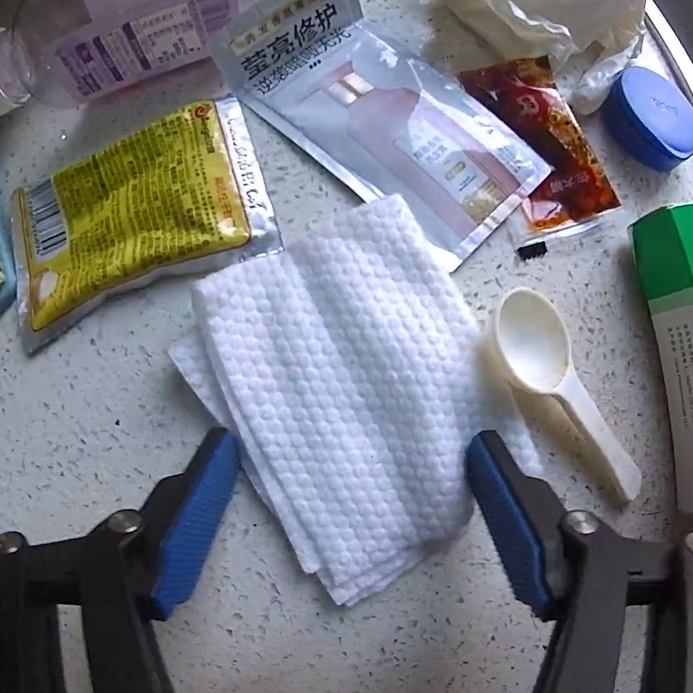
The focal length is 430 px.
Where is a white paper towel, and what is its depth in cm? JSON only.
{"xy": [336, 350], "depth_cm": 11.8}
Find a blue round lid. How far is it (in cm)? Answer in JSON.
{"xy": [655, 107], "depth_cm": 12.5}
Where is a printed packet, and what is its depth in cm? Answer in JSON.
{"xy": [171, 200], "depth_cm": 12.4}
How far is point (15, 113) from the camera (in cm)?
14.1
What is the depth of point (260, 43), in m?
0.13
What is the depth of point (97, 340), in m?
0.12
